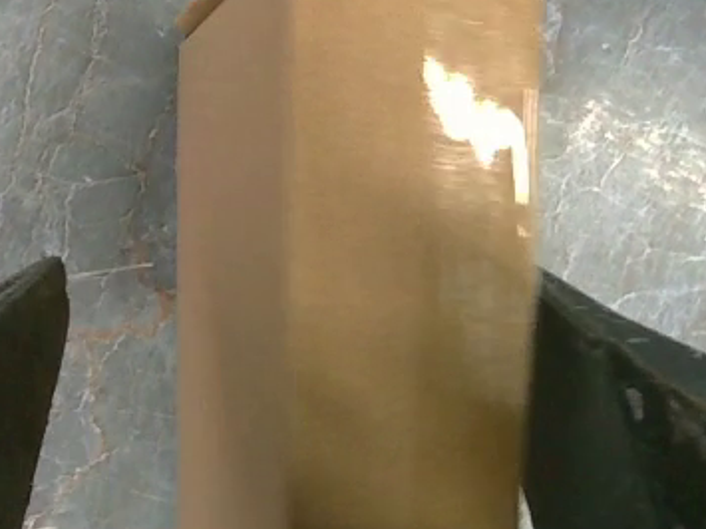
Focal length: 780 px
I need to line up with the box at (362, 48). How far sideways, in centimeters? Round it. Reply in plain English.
My estimate is 1cm to the right.
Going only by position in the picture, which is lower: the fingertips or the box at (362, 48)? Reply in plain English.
The fingertips are lower in the picture.
